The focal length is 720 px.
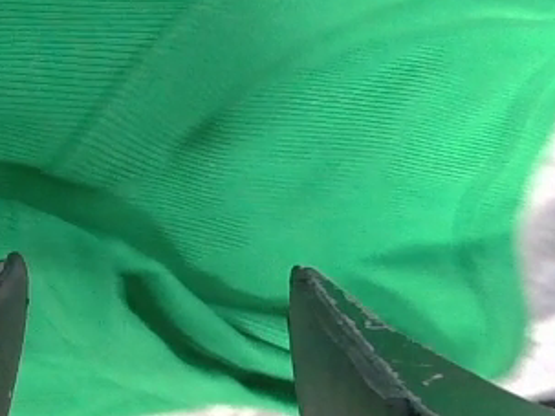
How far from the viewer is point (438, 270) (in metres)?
0.276

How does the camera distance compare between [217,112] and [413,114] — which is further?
[413,114]

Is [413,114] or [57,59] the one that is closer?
[57,59]

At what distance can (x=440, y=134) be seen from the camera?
250 mm

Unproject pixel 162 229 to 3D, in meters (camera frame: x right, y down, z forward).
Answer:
(-0.033, 0.006, 0.199)

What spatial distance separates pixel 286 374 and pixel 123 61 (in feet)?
0.395

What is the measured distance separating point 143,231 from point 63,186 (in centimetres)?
2.9

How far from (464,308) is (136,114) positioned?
15.5 centimetres

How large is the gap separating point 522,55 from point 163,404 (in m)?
0.168

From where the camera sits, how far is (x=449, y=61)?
0.236 meters

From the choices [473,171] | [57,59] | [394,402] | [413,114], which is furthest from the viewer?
[473,171]

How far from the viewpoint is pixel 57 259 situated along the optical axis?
0.188 m

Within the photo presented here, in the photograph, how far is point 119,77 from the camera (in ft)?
0.547

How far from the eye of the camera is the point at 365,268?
10.28 inches

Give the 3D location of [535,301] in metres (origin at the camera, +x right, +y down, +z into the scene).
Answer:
(0.114, 0.042, 0.338)

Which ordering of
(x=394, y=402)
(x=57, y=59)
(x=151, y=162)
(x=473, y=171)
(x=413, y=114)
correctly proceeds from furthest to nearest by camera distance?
(x=473, y=171) > (x=413, y=114) > (x=151, y=162) > (x=57, y=59) > (x=394, y=402)

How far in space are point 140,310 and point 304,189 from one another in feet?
0.206

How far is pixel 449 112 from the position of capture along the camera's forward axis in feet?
0.813

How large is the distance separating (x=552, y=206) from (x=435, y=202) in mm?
71

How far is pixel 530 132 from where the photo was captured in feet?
0.905

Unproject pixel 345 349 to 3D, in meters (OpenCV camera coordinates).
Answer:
(0.009, 0.020, 0.103)

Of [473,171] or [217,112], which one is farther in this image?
[473,171]

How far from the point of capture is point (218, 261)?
0.707 ft
